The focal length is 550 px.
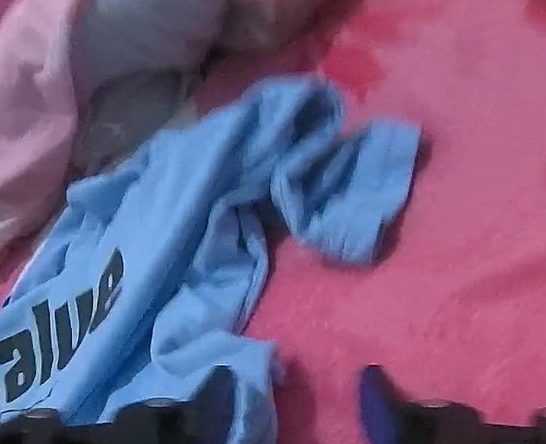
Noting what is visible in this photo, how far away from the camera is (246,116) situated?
0.754 ft

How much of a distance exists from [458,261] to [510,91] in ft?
0.314

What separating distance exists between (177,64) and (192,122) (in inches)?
1.80

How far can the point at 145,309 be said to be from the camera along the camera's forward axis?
0.787ft

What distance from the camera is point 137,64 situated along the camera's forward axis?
379 millimetres

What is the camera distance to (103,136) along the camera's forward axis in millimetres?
416

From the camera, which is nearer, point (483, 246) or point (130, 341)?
point (483, 246)

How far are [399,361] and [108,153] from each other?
328mm

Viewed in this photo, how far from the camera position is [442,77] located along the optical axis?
263 mm

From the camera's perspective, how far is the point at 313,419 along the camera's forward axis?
0.170 metres

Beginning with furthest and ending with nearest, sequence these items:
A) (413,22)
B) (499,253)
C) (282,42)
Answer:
(282,42) → (413,22) → (499,253)

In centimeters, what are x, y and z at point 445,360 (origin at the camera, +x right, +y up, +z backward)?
(5.2, -4.2, -15.7)

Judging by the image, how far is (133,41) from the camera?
1.157ft

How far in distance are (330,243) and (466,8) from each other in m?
0.183

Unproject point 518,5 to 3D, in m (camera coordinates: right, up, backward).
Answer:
(0.134, 0.122, -0.266)

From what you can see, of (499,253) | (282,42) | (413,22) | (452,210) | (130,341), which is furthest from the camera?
(282,42)

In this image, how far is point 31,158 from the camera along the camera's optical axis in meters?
0.394

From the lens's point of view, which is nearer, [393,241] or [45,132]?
[393,241]

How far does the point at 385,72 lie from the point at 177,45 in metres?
0.152

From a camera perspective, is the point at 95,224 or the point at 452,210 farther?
the point at 95,224

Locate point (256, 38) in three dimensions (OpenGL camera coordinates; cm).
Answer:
(-1.3, 13.2, -38.1)

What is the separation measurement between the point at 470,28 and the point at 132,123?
0.861 ft

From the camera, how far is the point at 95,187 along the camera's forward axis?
0.324 meters
